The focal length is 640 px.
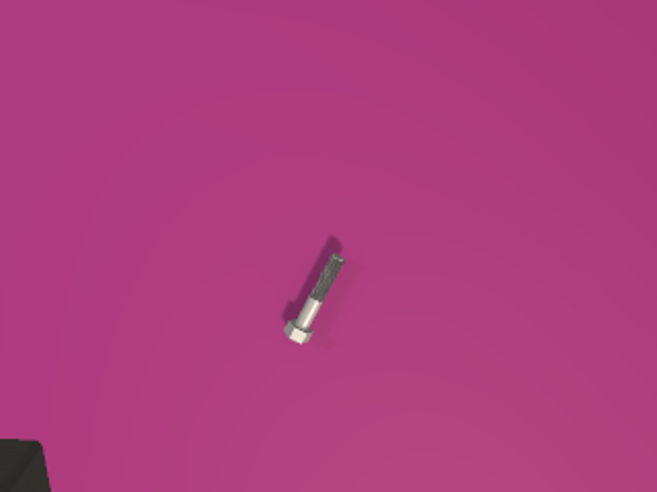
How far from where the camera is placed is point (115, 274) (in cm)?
21.2

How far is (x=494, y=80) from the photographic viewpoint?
0.20 meters

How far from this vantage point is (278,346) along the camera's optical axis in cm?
22.0

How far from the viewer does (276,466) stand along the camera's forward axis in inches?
9.13

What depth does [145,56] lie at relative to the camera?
0.641ft

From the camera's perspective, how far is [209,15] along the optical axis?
0.633 ft

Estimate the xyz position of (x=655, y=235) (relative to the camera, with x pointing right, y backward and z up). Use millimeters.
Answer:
(109, -211, 3)

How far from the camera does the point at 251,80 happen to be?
197 mm

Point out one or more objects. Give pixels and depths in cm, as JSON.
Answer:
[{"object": "bolt", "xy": [313, 303], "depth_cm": 20.9}]

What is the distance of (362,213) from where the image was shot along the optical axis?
0.21 metres
